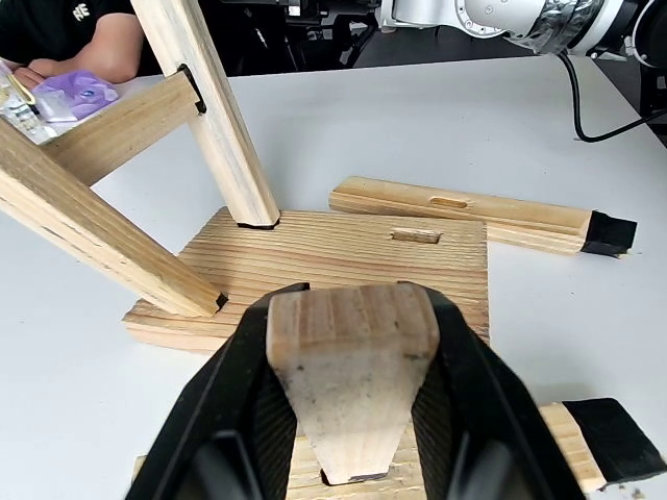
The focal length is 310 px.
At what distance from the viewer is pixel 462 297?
190 millimetres

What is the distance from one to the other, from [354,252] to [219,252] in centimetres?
10.7

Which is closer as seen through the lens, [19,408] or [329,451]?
[329,451]

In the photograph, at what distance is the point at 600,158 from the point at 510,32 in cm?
15.8

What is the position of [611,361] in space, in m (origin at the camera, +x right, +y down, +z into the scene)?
(0.149, 0.051, 0.177)

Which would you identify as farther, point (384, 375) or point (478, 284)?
point (478, 284)

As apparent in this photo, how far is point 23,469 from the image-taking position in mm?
174

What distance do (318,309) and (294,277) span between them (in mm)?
155

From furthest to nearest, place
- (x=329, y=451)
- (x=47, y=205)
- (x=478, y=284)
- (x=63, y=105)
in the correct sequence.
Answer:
(x=63, y=105) → (x=478, y=284) → (x=47, y=205) → (x=329, y=451)

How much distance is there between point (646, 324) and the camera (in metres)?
0.188

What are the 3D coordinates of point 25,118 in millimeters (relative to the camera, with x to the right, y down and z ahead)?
(-605, -289, 589)

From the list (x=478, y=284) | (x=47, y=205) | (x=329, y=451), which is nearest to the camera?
(x=329, y=451)

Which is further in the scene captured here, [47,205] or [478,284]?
[478,284]

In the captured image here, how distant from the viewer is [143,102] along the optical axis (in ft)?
0.577

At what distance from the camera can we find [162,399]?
7.64 inches

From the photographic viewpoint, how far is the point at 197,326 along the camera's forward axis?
0.655 feet

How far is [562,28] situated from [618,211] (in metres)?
0.146

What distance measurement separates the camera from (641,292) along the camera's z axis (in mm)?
204

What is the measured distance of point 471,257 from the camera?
0.693 ft

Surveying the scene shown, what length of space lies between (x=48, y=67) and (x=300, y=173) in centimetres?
95.8

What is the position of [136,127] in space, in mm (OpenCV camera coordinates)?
(-114, -78, 172)

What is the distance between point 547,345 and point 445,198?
0.138m

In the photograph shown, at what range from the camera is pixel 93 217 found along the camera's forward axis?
14.2cm
